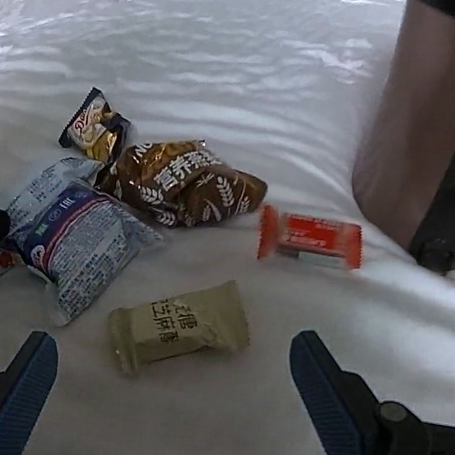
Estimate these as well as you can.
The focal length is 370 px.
Q: Quick one: the olive-beige candy packet @ (178, 325) narrower than 0.45 inches?
A) Yes B) No
A: B)
Q: Is the brown crumpled bag @ (184, 186) positioned on the right or on the left of the small orange wrapped bar @ (308, 237), as seen in the image?
A) left B) right
A: A)
Q: Vertically in the frame, which direction is the olive-beige candy packet @ (178, 325) from the brown crumpled bag @ (184, 186): down or up?
A) down B) up
A: A)
Q: To put the olive-beige candy packet @ (178, 325) where the small orange wrapped bar @ (308, 237) is, should it go right or left in the photo?
A) left B) right
A: B)
Q: Ignoring horizontal offset, is the small orange wrapped bar @ (308, 237) down or up from the olive-beige candy packet @ (178, 325) in the frame?
A) up B) down
A: A)
